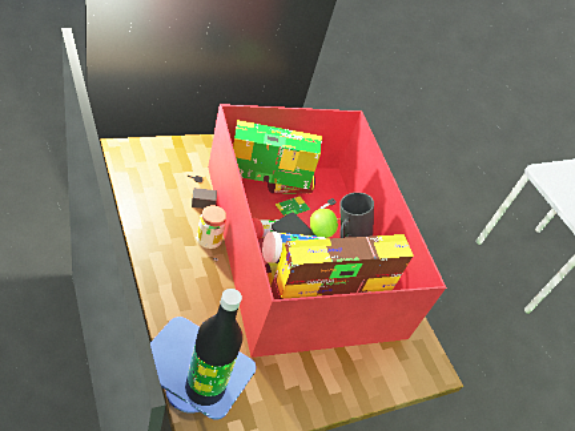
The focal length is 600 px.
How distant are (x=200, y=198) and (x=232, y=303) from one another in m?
0.682

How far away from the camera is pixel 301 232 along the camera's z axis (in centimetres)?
149.0

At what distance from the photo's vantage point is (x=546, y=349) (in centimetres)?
234.2

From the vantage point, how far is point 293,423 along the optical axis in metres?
1.234

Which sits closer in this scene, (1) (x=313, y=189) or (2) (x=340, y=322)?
(2) (x=340, y=322)

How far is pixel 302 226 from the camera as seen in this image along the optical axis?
1.499 metres

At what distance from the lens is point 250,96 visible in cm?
194.3

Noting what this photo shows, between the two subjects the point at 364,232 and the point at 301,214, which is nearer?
the point at 364,232

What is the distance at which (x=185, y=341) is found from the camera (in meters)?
1.187

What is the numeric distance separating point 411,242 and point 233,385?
0.550m

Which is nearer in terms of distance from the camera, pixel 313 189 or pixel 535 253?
pixel 313 189

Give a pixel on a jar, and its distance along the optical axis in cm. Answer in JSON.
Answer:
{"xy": [212, 226], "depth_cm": 143.5}

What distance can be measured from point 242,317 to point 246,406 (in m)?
0.213

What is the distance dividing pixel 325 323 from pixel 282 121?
60.0 centimetres

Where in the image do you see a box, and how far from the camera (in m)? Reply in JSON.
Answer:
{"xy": [340, 266], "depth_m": 1.205}

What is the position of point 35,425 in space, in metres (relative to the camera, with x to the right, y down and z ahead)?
(-0.713, 0.594, 1.718)

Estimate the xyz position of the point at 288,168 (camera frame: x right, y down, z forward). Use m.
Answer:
(0.002, -0.122, 1.557)

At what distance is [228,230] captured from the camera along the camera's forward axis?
4.868 ft

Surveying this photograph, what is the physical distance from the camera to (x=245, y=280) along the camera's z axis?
52.85 inches
